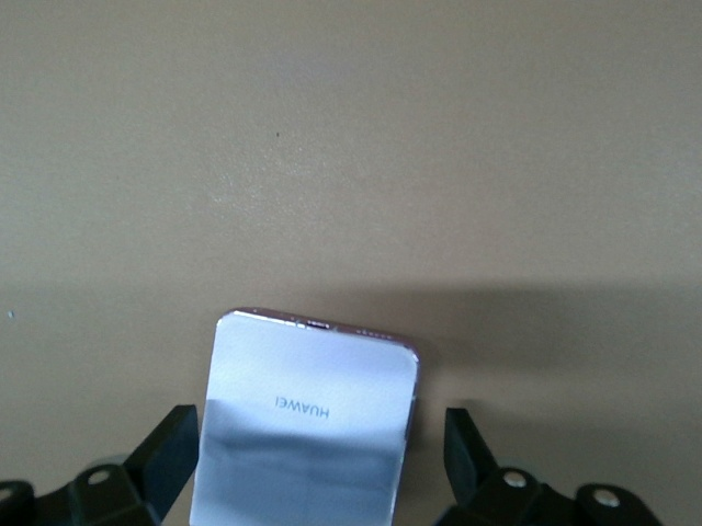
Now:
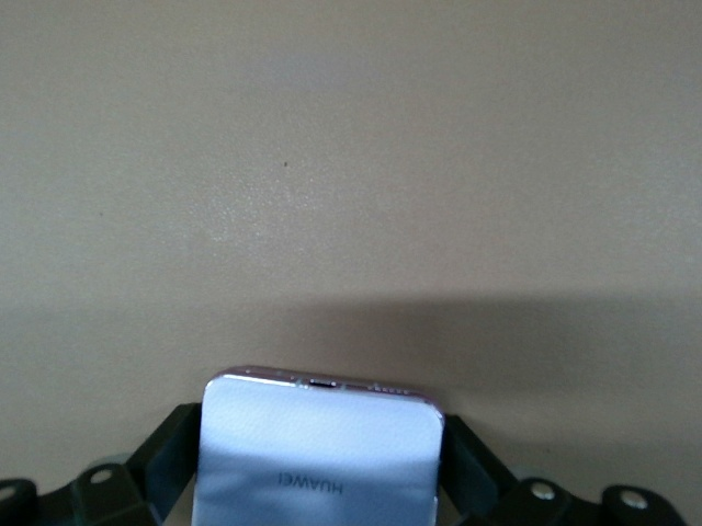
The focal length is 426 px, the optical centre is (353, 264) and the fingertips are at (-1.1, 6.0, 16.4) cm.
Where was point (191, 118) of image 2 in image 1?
[195, 93]
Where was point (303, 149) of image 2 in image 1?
[293, 121]
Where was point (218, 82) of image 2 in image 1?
[219, 60]
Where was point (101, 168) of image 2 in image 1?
[117, 136]
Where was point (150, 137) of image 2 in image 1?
[159, 109]
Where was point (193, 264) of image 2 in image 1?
[197, 222]
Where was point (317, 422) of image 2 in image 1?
[310, 356]
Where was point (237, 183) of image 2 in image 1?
[235, 151]
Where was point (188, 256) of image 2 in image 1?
[192, 215]
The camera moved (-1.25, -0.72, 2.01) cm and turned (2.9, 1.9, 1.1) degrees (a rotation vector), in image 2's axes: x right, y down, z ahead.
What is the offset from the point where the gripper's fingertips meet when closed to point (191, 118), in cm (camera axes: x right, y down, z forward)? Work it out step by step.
Same point in image 1: (195, 93)
Lens distortion: small
With the camera's turn undone = (195, 93) rotated by (-2.9, -1.9, -1.1) degrees = (179, 119)
Disparity in x = 179 - 191 = -12 px
Pixels from centre = 179 - 353 = -174 px
Depth = (focal length * move right - pixels from centre * move ahead) / disparity = (426 * (-1.25) - (-174) * 2.01) / (-12) = (-532.5 - (-349.74)) / (-12) = -182.76 / (-12) = 15.2 cm
Right of the camera = (x - centre x) * depth / focal length = (191 - 353) * 15.2 / 426 = -5.8 cm
Down from the camera = (y - centre y) * depth / focal length = (118 - 264) * 15.2 / 426 = -5.2 cm
From the fingertips = (right, down, depth) - fingertips = (-5.8, -5.2, 15.2) - (-1.1, 6.0, 16.4) = (-4.7, -11.2, -1.2) cm
Between the fingers? no
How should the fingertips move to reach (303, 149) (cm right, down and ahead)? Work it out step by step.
Same point in image 1: (293, 121)
Lens distortion: small
With the camera's turn undone = (293, 121) rotated by (-2.9, -1.9, -1.1) degrees = (277, 145)
Disparity in x = 277 - 303 = -26 px
Pixels from centre = 277 - 353 = -76 px
Depth = (focal length * move right - pixels from centre * move ahead) / disparity = (426 * (-1.25) - (-76) * 2.01) / (-26) = (-532.5 - (-152.76)) / (-26) = -379.74 / (-26) = 14.6 cm
Right of the camera = (x - centre x) * depth / focal length = (303 - 353) * 14.6 / 426 = -1.7 cm
Down from the camera = (y - centre y) * depth / focal length = (149 - 264) * 14.6 / 426 = -3.9 cm
From the fingertips = (right, down, depth) - fingertips = (-1.7, -3.9, 14.6) - (-1.1, 6.0, 16.4) = (-0.6, -9.9, -1.8) cm
Between the fingers? no
